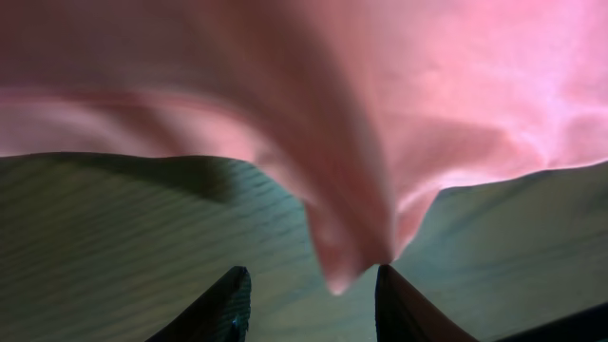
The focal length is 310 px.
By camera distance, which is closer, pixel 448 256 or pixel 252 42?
pixel 252 42

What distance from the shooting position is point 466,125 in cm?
11.0

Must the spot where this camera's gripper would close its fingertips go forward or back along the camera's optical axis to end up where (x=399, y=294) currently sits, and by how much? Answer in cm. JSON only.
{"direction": "back", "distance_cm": 2.2}

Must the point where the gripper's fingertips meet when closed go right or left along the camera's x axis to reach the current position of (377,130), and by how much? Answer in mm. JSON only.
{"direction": "right", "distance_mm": 25}

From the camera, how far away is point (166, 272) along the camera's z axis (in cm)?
12.5

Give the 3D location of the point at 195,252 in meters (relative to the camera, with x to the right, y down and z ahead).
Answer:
(-0.043, 0.032, 0.120)

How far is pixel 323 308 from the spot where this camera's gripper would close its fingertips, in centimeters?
8.1

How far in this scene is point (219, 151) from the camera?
9.4 centimetres

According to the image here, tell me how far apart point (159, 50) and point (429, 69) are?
0.076 meters

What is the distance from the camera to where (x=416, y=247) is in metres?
0.146

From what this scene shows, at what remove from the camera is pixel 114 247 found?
0.364 ft

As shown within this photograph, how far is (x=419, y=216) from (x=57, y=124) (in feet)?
0.421

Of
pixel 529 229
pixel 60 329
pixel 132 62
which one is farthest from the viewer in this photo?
pixel 529 229

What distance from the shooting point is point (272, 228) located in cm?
12.0

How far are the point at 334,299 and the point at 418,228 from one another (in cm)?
6.0

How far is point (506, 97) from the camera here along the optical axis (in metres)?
0.106

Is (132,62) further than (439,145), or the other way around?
(439,145)

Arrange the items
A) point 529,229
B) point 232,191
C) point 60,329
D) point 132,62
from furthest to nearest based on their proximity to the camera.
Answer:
1. point 529,229
2. point 60,329
3. point 232,191
4. point 132,62

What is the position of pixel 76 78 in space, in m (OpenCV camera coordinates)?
(-0.058, -0.023, 0.077)

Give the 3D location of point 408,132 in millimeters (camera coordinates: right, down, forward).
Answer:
(35, -13, 106)

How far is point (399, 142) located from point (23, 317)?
0.165 m

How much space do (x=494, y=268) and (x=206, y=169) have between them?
0.548 feet

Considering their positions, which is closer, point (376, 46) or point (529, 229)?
point (376, 46)

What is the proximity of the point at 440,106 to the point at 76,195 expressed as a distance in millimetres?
120

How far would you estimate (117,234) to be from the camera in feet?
0.352

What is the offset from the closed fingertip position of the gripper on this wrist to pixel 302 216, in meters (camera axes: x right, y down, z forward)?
(-0.001, -0.017, 0.024)

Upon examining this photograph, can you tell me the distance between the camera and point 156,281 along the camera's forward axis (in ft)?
0.416
